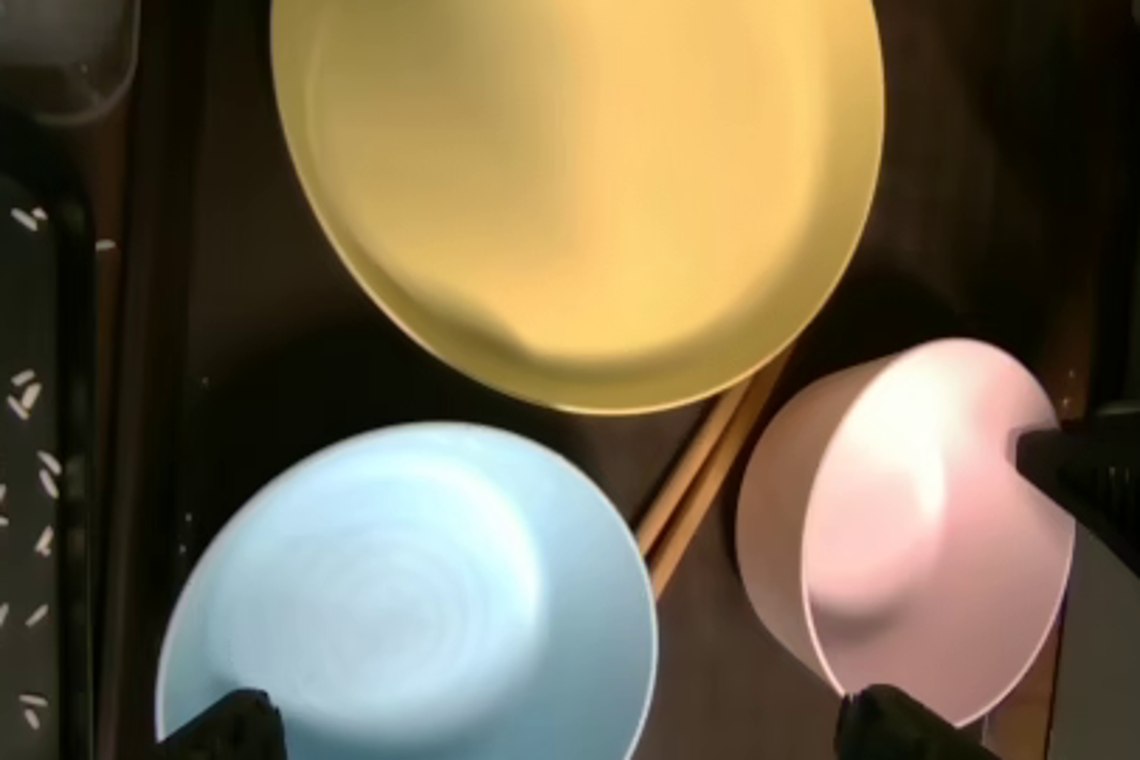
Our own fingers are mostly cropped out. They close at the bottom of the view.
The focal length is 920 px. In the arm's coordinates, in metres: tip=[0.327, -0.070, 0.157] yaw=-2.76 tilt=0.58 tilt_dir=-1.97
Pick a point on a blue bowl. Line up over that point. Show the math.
Blue bowl: pixel (409, 651)
Going straight down, the gripper lands at: (297, 507)
Offset right in the image ≈ 0.031 m
Offset up in the image ≈ -0.043 m
Image right, in the arm's axes = (cos(yaw), sin(yaw)) = (cos(-2.76), sin(-2.76)) = (-0.928, -0.372)
Image up, in the arm's axes = (-sin(yaw), cos(yaw)) = (0.372, -0.928)
Move = offset right * image right + offset up * image up = 0.031 * (-0.928, -0.372) + (-0.043) * (0.372, -0.928) = (-0.045, 0.028) m
Target = tip + move = (0.327, -0.070) + (-0.045, 0.028) = (0.282, -0.042) m
Length of the move = sqrt((-0.045)^2 + 0.028^2) = 0.053 m
Lined up to begin with (within 0.02 m)? 0.053 >= 0.02, so no
